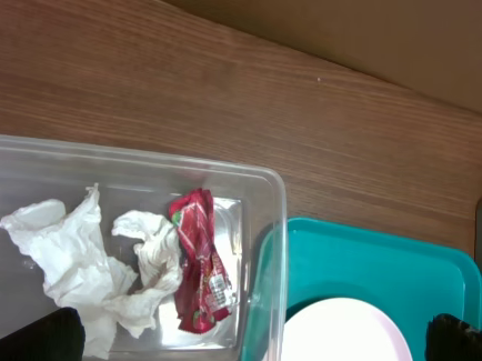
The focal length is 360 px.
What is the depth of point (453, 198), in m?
0.50
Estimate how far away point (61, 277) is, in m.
0.32
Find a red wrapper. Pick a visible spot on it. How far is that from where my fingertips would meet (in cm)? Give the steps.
Where the fingertips would meet: pixel (254, 328), depth: about 9.5 cm
Red wrapper: pixel (204, 293), depth: about 34.4 cm
Forward = object depth - fingertip depth = 34.4 - 9.5 = 24.9 cm
Right of the fingertips: about -4.9 cm
Down from the fingertips: about 5.5 cm
Straight-line distance = sqrt(forward^2 + right^2 + down^2) = sqrt(24.9^2 + (-4.9)^2 + 5.5^2) = 26.0 cm
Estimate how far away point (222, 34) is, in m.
0.44
